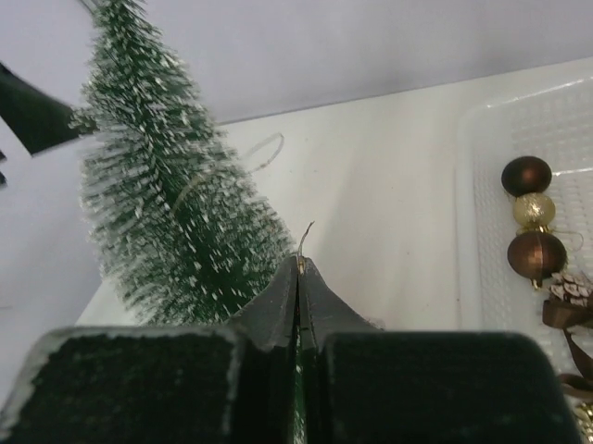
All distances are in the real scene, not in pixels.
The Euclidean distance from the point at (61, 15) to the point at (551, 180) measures 929 mm.
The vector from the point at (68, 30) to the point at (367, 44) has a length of 625 mm.
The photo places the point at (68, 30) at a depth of 751 mm.
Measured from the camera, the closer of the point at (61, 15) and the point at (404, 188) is the point at (404, 188).
